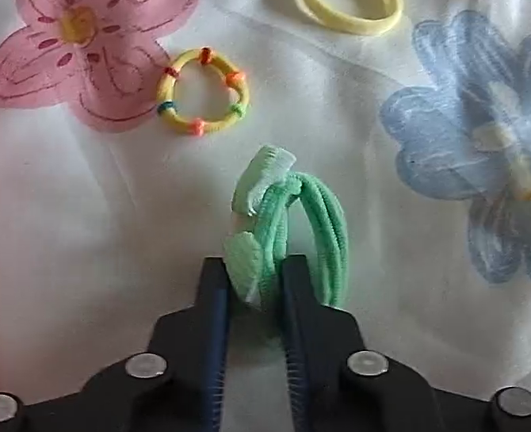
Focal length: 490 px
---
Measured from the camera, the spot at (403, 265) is 14.1 centimetres away.
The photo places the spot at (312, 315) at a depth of 9.7 centimetres.
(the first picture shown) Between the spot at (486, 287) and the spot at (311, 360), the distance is 8.1 centimetres.
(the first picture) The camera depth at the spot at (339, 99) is 15.6 centimetres.
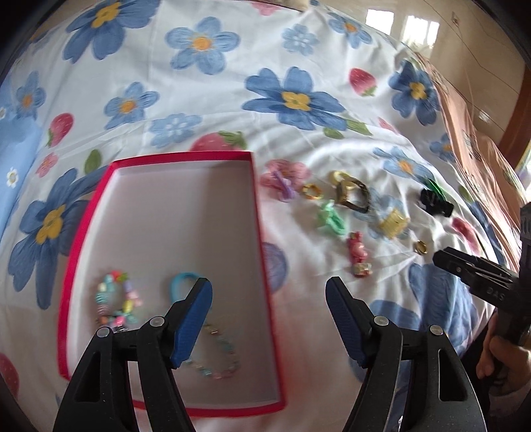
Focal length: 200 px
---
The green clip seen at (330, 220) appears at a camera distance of 26.4 centimetres.
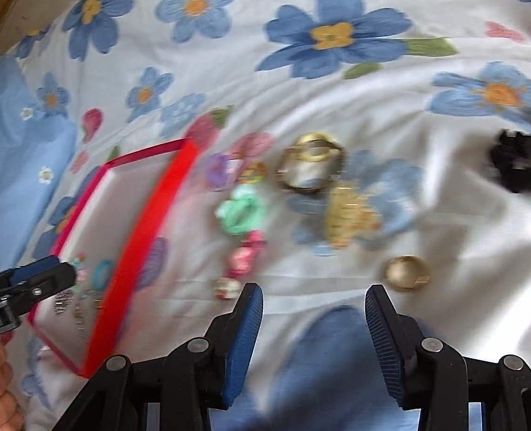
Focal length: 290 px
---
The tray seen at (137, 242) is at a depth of 25.5 centimetres.
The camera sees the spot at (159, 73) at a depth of 55.5 centimetres.
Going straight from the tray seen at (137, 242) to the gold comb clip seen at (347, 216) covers 19.3 centimetres.
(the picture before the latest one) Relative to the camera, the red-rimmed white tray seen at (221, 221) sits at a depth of 24.3 centimetres.
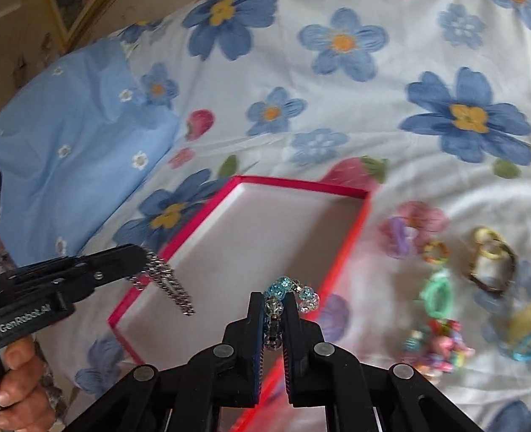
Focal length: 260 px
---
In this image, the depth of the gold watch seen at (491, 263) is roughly 18.2 centimetres.
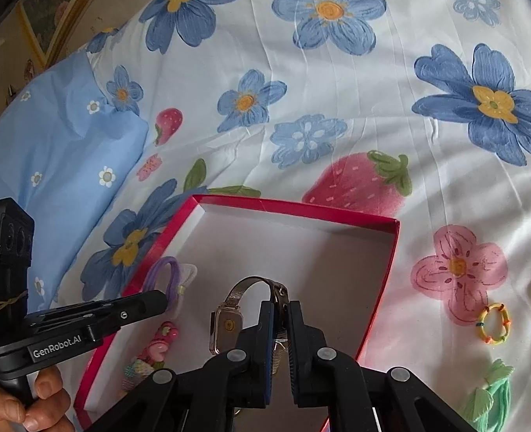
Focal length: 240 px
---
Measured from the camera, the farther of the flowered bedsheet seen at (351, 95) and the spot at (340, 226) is the flowered bedsheet seen at (351, 95).
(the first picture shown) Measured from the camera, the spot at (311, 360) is 8.5 centimetres away.
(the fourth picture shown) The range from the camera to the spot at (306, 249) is 27.3 centimetres.
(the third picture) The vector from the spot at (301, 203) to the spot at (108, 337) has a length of 21.0 centimetres.
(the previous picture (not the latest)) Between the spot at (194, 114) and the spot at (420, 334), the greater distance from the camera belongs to the spot at (194, 114).
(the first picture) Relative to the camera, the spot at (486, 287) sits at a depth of 14.0 centimetres.
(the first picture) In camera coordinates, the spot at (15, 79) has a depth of 14.7 centimetres.
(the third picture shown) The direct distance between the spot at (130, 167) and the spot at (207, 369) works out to 40.3 centimetres.
